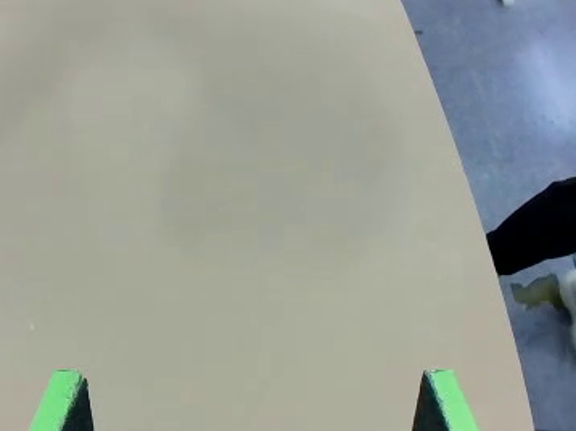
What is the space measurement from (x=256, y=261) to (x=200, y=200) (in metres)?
0.084

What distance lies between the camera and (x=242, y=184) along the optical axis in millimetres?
602

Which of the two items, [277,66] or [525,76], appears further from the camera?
[525,76]

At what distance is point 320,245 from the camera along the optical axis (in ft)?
1.967

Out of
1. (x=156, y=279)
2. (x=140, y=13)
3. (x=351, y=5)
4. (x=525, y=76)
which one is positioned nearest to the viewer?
(x=156, y=279)

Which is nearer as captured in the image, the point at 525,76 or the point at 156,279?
the point at 156,279

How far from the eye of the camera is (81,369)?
19.35 inches

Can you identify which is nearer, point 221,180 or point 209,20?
point 221,180

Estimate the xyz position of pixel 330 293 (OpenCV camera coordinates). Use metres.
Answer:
(0.043, 0.078, 0.582)

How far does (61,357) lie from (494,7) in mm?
2224

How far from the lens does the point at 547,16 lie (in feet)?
7.419

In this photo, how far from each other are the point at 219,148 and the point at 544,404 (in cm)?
144.1

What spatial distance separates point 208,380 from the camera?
0.519 meters

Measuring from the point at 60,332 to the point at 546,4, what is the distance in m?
2.482

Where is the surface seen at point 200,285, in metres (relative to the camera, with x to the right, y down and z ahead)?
(-0.083, 0.067, 0.551)

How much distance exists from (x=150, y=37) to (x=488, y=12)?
6.237 ft

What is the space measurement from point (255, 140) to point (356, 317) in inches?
8.50

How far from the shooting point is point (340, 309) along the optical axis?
57.8cm

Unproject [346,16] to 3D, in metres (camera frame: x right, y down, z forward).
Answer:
(0.080, -0.259, 0.732)

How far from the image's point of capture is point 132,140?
590 mm

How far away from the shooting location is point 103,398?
1.600 feet

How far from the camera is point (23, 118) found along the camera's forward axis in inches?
22.44

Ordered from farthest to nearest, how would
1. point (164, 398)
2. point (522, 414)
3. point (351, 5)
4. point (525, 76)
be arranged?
point (525, 76), point (351, 5), point (522, 414), point (164, 398)
